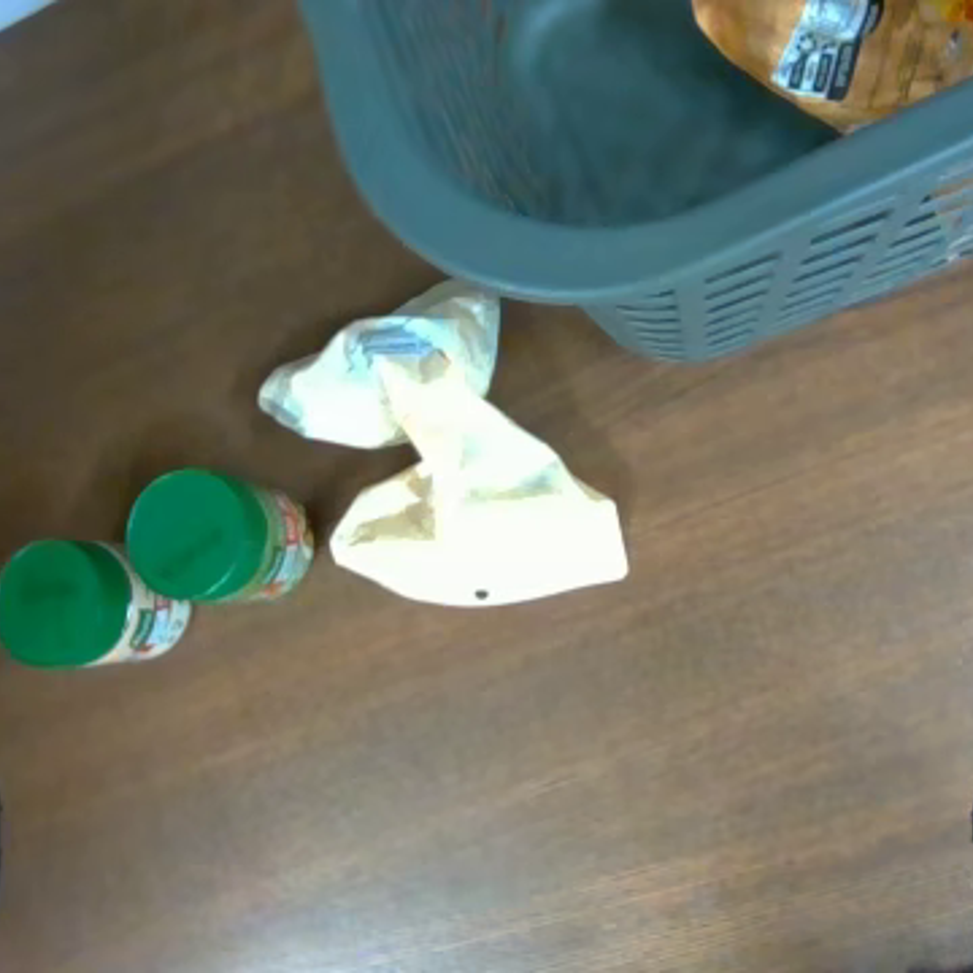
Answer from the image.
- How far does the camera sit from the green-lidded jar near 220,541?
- 430 millimeters
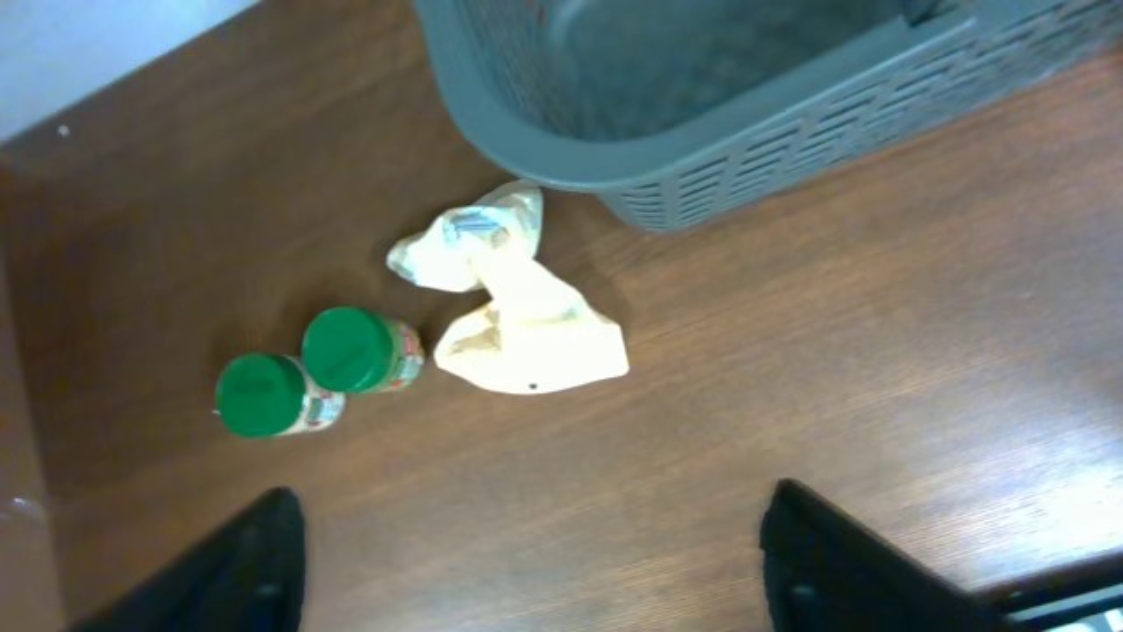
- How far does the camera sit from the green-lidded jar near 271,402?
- 446 millimeters
